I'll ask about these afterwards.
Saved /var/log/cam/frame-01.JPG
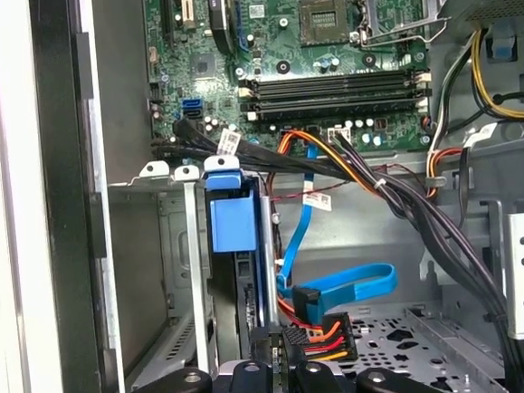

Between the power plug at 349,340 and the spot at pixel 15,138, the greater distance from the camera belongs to the spot at pixel 15,138.
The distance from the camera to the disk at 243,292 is 18.5 centimetres.
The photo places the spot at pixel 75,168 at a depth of 16.5 centimetres.
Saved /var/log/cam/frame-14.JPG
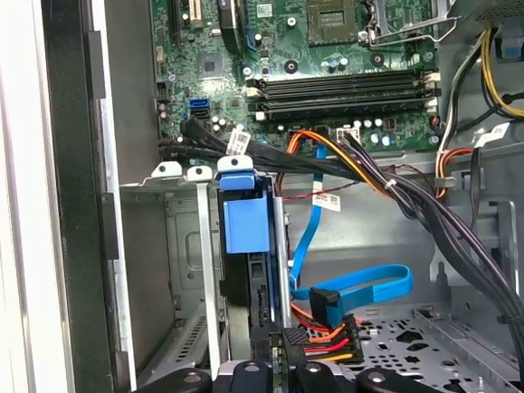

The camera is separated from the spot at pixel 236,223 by 17.8 centimetres.
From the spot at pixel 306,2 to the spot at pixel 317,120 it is 10.5 centimetres.
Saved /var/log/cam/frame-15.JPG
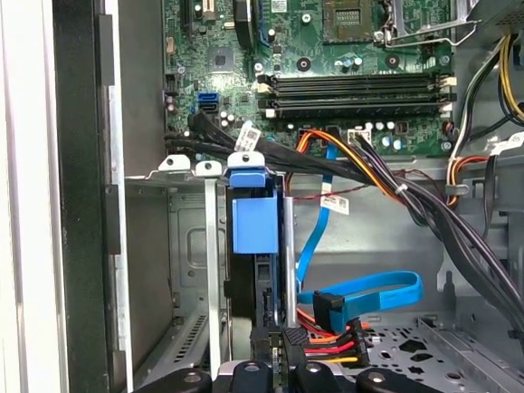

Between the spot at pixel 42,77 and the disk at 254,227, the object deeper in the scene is the spot at pixel 42,77.
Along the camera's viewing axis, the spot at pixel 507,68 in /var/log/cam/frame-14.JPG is 32.6 centimetres out.
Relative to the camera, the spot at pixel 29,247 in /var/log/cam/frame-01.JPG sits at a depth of 34.5 centimetres.
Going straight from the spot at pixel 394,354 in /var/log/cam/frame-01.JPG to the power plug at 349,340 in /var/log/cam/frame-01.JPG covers 9.1 centimetres.
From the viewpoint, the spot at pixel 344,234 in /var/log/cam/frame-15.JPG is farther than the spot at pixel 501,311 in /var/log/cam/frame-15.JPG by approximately 12.9 centimetres.
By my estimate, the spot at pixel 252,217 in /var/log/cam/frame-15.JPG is 17.1 centimetres from the camera.
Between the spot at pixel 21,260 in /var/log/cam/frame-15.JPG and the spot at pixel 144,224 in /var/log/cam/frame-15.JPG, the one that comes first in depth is the spot at pixel 144,224 in /var/log/cam/frame-15.JPG.
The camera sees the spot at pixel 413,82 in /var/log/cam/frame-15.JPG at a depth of 30.3 centimetres.
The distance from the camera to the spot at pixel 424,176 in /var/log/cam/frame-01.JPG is 32.7 centimetres.
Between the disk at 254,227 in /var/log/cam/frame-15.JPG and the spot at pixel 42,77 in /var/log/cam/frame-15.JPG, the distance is 29.3 centimetres.
